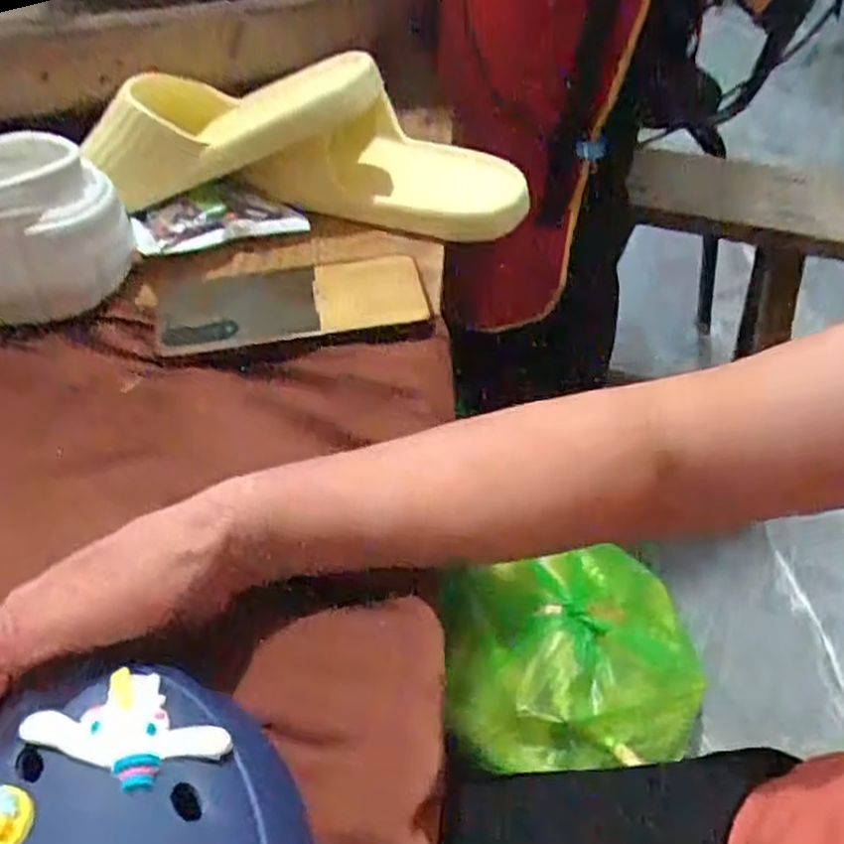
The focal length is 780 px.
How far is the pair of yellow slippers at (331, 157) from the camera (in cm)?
55.3
